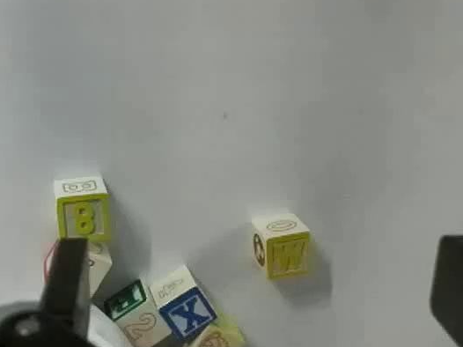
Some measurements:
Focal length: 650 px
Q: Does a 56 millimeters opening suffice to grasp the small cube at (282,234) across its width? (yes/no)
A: Yes.
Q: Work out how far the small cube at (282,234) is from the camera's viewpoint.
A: About 406 millimeters.
